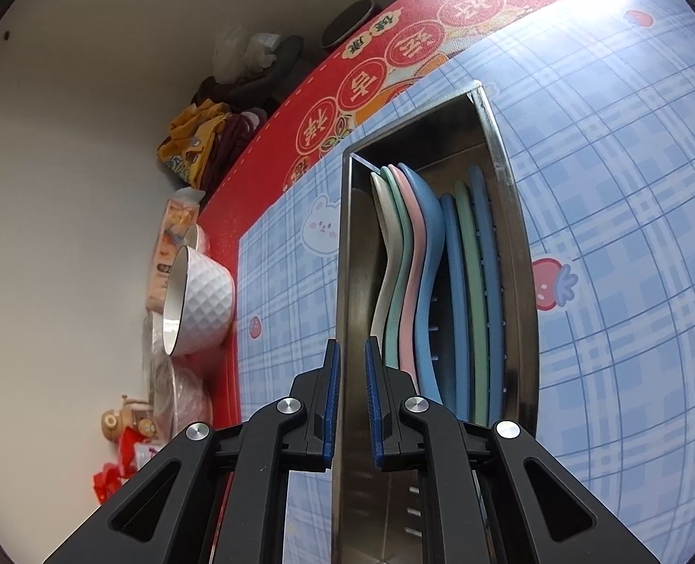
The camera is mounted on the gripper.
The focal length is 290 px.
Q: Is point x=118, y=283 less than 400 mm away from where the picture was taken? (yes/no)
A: no
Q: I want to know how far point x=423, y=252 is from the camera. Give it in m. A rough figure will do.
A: 0.14 m
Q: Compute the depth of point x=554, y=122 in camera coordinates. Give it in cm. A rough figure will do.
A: 11 cm
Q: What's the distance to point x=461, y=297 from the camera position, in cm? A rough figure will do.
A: 14 cm
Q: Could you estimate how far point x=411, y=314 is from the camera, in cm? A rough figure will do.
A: 14 cm
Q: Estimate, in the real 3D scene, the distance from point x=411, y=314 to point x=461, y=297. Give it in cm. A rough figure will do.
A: 3 cm
